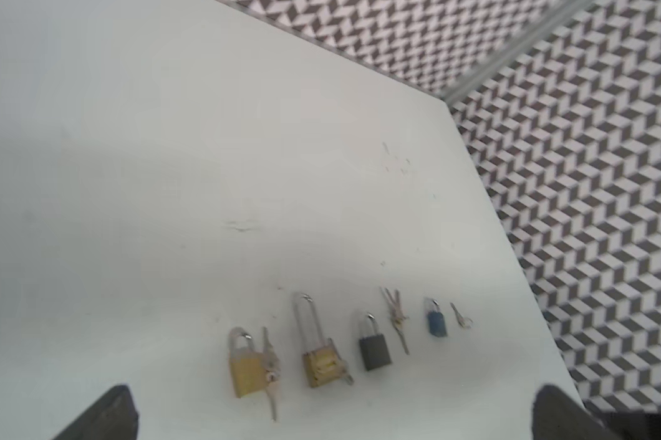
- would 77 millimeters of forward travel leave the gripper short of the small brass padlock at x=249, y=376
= Yes.
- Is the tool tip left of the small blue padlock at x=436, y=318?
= Yes.
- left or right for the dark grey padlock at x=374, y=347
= right
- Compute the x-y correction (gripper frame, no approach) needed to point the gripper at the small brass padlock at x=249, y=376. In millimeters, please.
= 57 left / 180 down
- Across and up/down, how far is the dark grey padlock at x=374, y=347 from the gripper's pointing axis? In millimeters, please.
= 48 right / 241 down
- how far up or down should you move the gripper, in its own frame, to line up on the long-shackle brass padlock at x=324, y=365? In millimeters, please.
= 212 down
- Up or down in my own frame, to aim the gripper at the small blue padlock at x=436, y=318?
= down
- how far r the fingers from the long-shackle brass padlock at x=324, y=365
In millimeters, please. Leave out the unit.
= 284
